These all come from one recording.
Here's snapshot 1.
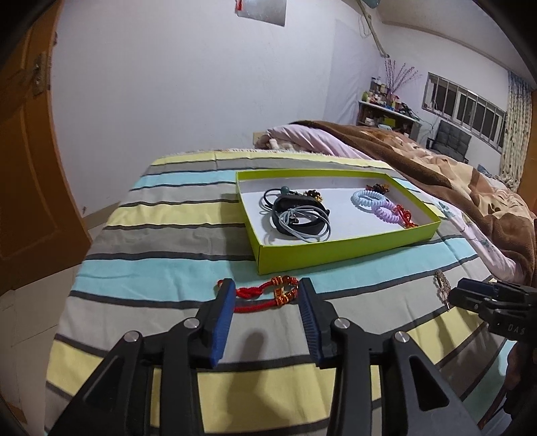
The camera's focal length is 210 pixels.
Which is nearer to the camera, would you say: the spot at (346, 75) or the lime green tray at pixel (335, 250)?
The lime green tray at pixel (335, 250).

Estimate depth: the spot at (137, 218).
Approximately 22.5 cm.

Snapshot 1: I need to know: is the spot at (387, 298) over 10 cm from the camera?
Yep.

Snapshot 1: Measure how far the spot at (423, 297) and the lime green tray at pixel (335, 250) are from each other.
Approximately 11.9 cm.

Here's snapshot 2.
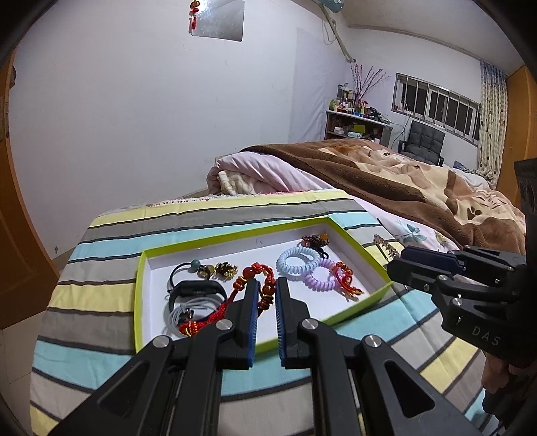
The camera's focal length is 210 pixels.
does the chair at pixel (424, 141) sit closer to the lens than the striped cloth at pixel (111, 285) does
Nope.

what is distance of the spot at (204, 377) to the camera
Approximately 4.5 cm.

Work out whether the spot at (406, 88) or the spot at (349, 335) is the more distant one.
The spot at (406, 88).

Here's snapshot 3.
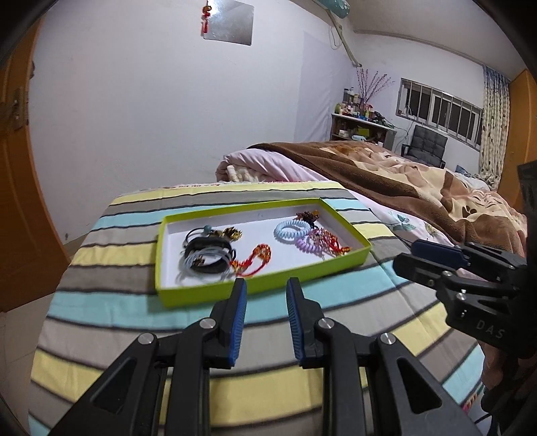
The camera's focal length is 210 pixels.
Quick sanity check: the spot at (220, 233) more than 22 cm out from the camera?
Yep.

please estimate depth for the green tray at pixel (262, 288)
Approximately 22.5 cm.

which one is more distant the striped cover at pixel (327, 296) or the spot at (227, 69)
The spot at (227, 69).

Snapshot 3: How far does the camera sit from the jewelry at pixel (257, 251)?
Approximately 27.7 cm.

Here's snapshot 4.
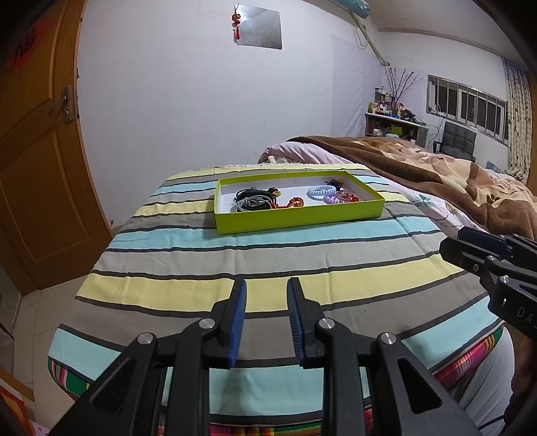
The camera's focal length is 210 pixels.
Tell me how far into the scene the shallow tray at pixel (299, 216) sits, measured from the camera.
Approximately 29.2 cm.

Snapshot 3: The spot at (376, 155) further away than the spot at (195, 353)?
Yep.

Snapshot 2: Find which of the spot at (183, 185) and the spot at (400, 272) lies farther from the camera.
The spot at (183, 185).

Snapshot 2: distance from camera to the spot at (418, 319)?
Approximately 19.2 cm.

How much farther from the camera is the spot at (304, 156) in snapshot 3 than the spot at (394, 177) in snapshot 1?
31.5 cm.

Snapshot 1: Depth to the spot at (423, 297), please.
Approximately 16.4 cm.

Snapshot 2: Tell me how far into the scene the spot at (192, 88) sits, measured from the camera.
Approximately 96.8 cm.

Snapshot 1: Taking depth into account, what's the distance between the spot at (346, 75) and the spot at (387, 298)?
Approximately 226.5 cm.

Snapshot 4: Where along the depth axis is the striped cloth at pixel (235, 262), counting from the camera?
Approximately 24.6 cm.

